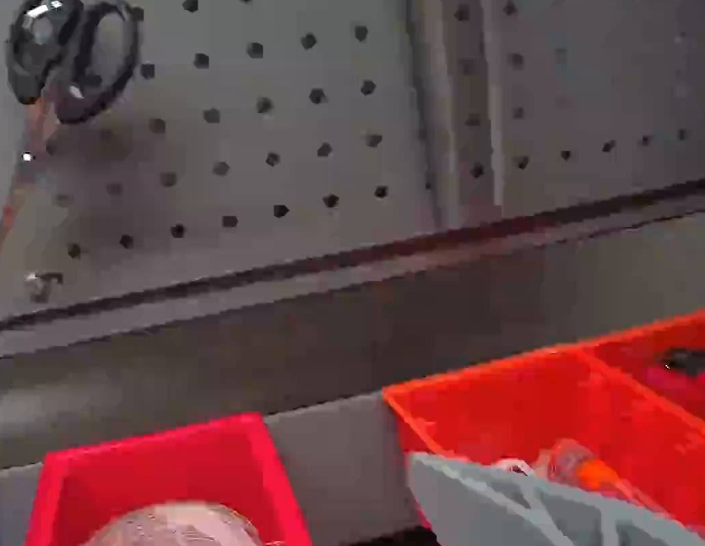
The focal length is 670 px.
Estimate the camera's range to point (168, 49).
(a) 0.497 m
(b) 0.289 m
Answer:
b
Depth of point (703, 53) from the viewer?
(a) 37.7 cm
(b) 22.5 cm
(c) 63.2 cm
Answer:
a
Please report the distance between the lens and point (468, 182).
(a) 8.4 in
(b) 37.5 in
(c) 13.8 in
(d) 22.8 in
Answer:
c
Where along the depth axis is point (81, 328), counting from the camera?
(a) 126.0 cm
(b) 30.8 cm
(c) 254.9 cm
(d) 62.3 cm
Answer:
b
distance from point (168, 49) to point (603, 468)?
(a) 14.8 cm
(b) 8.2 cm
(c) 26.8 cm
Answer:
c
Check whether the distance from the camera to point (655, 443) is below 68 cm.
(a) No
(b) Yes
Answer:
b
